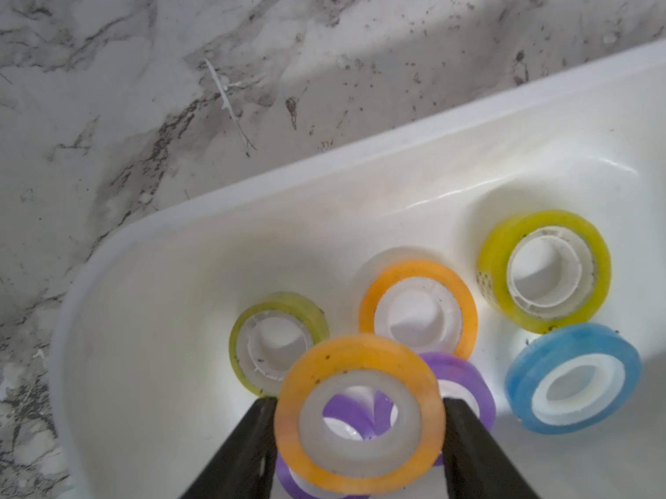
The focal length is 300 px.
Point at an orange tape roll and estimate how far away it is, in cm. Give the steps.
Location: (377, 465)
Edges: (274, 420), (443, 408)
Span in the image = √((443 − 274)² + (420 − 408)²) = 169 px
Physical span ≈ 4.8 cm
Depth = focal length × physical span / span in the image = 300 × 4.8 / 169 = 8.5 cm
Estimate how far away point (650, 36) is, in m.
0.129
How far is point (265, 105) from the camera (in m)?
0.140
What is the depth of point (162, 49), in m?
0.139
